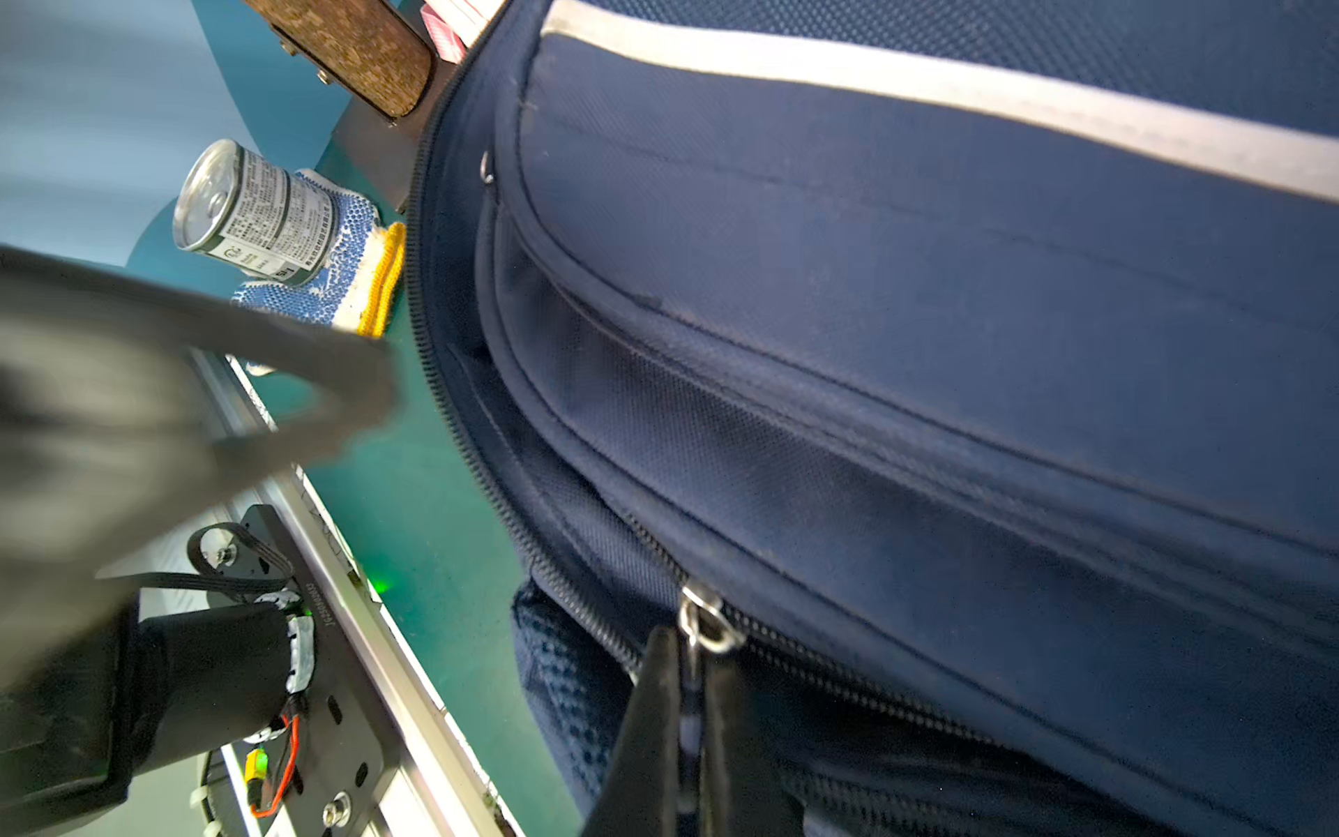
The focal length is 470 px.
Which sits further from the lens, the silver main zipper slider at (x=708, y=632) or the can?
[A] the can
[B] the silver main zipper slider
A
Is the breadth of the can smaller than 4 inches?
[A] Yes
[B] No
A
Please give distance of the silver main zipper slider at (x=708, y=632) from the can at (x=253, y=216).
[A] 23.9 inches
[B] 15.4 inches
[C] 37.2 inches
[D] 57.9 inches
B
